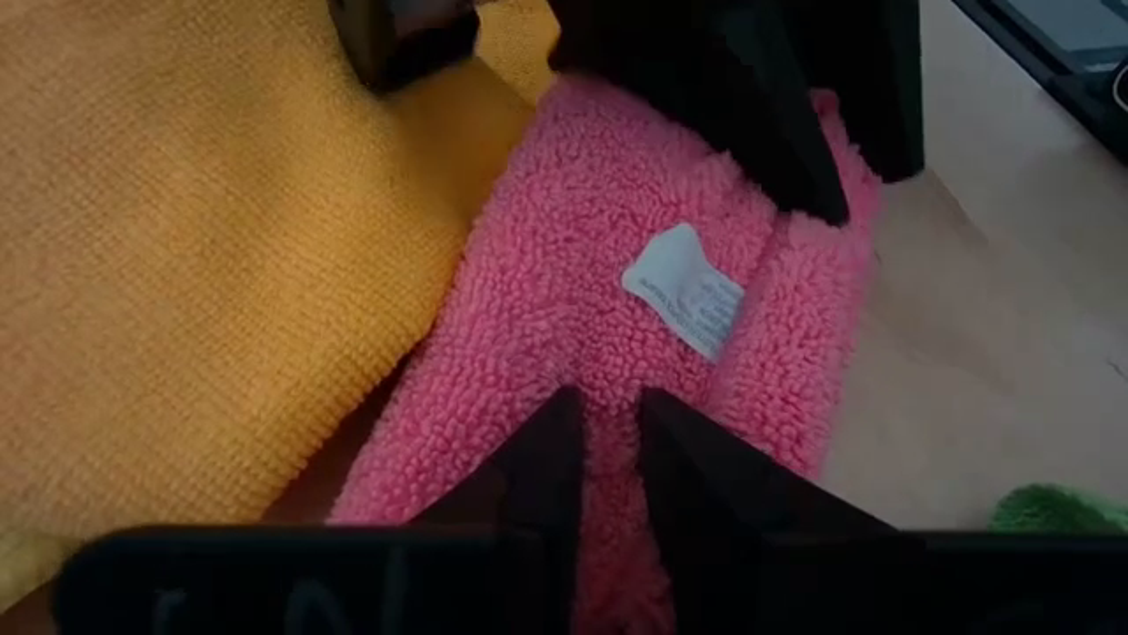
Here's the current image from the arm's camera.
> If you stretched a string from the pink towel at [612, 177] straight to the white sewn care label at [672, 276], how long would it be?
roughly 3 cm
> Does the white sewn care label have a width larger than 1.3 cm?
Yep
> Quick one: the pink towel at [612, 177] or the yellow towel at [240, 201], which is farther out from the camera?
It would be the pink towel.
